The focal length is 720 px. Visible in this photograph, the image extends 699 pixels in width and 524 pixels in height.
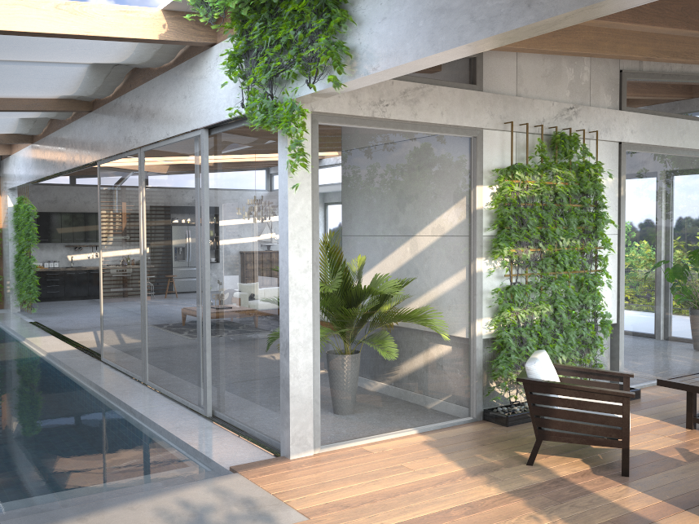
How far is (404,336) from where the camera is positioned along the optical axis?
6.15 meters

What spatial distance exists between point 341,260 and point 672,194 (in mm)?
4536

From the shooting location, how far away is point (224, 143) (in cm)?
654

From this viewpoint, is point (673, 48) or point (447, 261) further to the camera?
point (673, 48)

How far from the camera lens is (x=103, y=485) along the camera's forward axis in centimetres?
518

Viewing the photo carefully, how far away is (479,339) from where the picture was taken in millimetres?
6593

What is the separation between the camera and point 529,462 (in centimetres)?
537

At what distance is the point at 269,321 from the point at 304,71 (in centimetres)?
207

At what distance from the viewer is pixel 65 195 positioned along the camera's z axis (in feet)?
62.2

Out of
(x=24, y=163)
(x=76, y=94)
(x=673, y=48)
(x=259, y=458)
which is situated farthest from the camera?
(x=24, y=163)

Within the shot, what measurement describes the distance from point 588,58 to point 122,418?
231 inches

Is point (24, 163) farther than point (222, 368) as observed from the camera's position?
Yes

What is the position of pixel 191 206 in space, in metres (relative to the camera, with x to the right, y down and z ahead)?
(-1.54, -0.54, 7.00)

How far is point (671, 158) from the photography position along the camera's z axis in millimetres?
8240

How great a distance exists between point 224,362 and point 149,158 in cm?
269

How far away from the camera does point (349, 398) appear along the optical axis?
19.2ft

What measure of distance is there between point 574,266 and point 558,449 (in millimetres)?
1977

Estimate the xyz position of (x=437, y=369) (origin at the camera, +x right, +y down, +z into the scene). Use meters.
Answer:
(0.77, 0.94, 6.37)

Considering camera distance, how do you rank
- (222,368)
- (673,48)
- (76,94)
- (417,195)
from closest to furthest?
1. (417,195)
2. (222,368)
3. (673,48)
4. (76,94)

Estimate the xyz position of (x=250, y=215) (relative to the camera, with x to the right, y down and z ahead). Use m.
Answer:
(-0.85, -0.40, 6.14)

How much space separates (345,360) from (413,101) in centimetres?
222

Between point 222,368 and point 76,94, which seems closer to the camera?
point 222,368

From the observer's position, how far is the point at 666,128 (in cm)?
807
